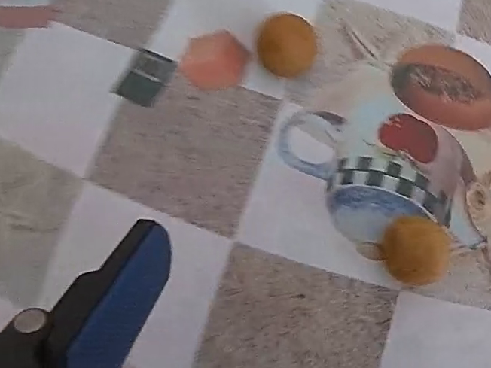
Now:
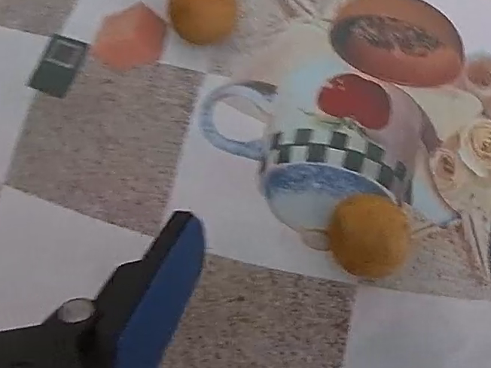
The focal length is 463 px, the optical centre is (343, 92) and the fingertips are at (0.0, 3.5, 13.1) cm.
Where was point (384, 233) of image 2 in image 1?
[431, 248]
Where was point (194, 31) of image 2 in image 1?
[279, 65]
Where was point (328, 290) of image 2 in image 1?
[376, 294]
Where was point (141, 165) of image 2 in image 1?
[221, 175]
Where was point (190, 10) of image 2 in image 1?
[278, 47]
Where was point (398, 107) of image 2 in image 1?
[444, 145]
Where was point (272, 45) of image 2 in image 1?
[341, 82]
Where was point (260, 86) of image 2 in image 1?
[330, 116]
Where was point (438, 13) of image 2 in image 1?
[481, 67]
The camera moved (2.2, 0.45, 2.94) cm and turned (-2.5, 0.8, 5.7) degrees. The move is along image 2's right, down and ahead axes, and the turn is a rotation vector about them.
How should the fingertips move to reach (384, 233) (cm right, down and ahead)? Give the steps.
Same point in image 1: (431, 248)
Lens distortion: too large to triangulate
Depth ≈ 12.8 cm
Right of the camera = (x − centre x) × depth ÷ focal length = (384 − 343) × 12.8 ÷ 463 = 1.1 cm
Down from the camera = (y − centre y) × depth ÷ focal length = (233 − 92) × 12.8 ÷ 463 = 3.9 cm
From the fingertips = (right, down, depth) − fingertips = (1.1, 3.9, 12.8) − (0.0, 3.5, 13.1) = (1.1, 0.4, -0.3) cm
Between the fingers? yes
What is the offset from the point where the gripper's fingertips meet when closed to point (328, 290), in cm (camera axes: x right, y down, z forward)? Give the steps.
Same point in image 1: (376, 294)
Lens distortion: too large to triangulate
Depth ≈ 13.7 cm
Right of the camera ≈ -0.5 cm
Down from the camera ≈ 6.3 cm
From the fingertips = (right, down, depth) − fingertips = (-0.5, 6.3, 13.7) − (0.0, 3.5, 13.1) = (-0.5, 2.8, 0.6) cm
Between the fingers? no
